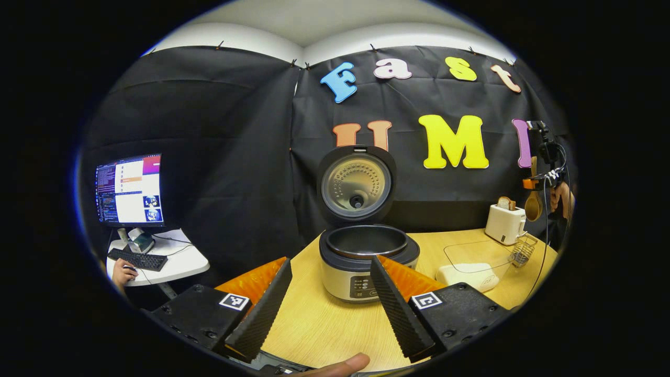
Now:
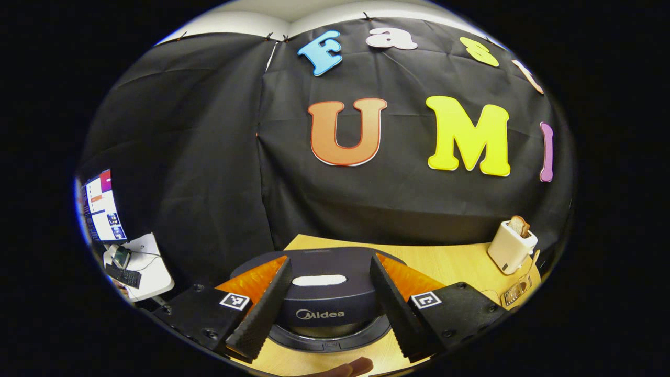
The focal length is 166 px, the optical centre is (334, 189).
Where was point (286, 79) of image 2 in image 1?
[313, 104]
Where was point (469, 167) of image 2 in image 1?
[454, 165]
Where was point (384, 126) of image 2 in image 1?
[390, 140]
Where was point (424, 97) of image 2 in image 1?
[417, 117]
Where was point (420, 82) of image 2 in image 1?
[413, 105]
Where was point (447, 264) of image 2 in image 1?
[451, 241]
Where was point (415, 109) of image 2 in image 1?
[411, 126]
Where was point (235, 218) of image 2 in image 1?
[268, 216]
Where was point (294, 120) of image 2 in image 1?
[322, 138]
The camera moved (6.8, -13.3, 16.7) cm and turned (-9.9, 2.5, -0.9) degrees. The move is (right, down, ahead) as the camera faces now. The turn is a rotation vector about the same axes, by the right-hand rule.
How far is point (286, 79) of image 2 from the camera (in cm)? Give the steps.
In image 1: (313, 104)
Lens distortion: too large to triangulate
Estimated depth ≈ 62.6 cm
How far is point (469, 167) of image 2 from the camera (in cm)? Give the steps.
In image 1: (454, 165)
Lens distortion: too large to triangulate
Estimated depth ≈ 39.5 cm
